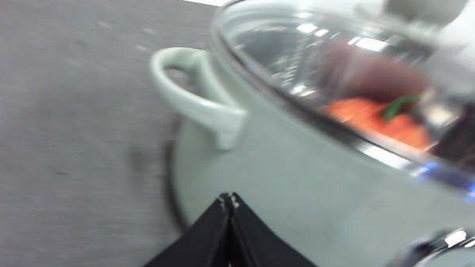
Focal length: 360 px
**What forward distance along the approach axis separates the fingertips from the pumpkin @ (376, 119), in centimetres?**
The pumpkin @ (376, 119): 12.7 centimetres.

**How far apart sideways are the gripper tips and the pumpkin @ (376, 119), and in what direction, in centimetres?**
Best guess: 10.5 centimetres to the right.

